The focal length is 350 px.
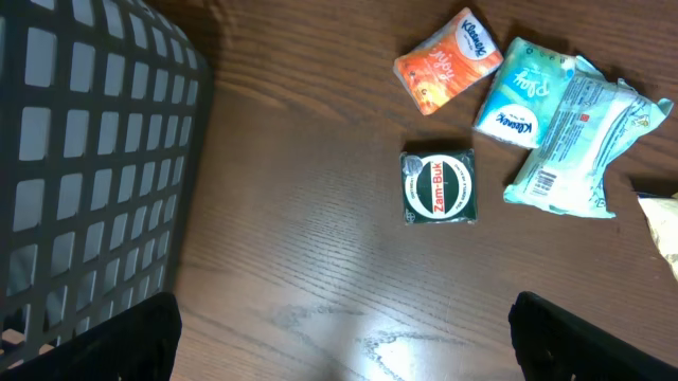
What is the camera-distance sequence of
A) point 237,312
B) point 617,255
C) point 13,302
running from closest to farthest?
point 13,302 → point 617,255 → point 237,312

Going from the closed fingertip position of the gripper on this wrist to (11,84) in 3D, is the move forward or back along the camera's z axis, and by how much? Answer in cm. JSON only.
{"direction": "forward", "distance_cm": 4.7}

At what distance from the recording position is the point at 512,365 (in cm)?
33.2

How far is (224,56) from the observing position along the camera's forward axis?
1.101 feet

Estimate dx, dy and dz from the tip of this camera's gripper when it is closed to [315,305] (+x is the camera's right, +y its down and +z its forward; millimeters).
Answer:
(-27, 86, 263)

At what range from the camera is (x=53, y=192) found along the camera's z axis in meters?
0.179

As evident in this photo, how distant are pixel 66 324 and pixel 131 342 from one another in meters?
0.198

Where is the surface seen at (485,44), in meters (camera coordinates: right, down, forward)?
(0.112, -0.114, 0.268)

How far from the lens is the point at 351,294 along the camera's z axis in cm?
34.9

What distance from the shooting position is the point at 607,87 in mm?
254

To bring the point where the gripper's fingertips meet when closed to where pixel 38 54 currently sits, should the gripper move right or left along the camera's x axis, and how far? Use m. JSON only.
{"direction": "left", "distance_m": 0.134}

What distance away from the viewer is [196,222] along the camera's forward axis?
36.7 cm

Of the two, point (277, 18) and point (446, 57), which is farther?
point (277, 18)

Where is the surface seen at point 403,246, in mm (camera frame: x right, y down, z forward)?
(59, 53, 333)

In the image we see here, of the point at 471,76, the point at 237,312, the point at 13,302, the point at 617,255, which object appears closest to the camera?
the point at 13,302

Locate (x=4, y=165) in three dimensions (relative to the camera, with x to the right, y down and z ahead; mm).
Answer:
(-148, -11, 150)

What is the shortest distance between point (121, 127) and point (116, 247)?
0.089m

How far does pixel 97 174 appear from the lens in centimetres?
20.7

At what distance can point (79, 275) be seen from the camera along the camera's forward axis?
217 millimetres

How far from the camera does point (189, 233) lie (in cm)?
37.0

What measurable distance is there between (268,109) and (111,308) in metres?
0.214

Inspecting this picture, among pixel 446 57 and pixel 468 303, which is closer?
pixel 446 57

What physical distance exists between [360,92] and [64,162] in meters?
0.228

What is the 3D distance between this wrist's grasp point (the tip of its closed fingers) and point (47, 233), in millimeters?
180

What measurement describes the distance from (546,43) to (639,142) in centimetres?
11.4

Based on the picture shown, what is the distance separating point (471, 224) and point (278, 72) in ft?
0.764

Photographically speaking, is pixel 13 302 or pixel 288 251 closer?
pixel 13 302
